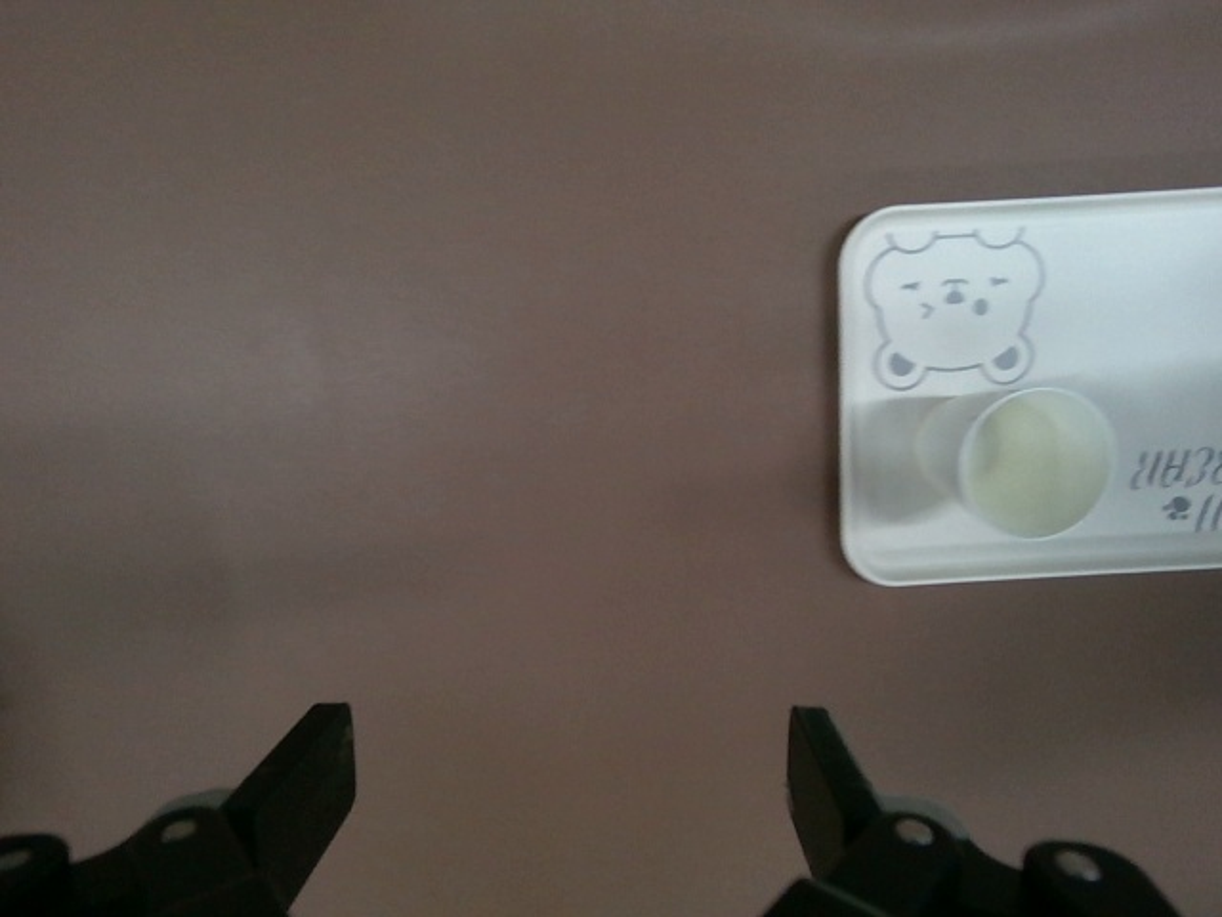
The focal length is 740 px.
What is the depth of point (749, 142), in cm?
41.7
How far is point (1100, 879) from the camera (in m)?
0.093
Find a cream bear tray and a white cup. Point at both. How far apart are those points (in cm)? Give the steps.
Cream bear tray: at (1083, 295), depth ≈ 42.7 cm
White cup: at (1024, 457), depth ≈ 44.0 cm
Gap in the image plane ≈ 9.8 cm
Depth gap = 44.0 − 42.7 = 1.3 cm
Total distance = √(gap in the image plane² + depth gap²) = √(9.8² + 1.3²) = 9.9 cm
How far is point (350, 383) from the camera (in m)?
0.440
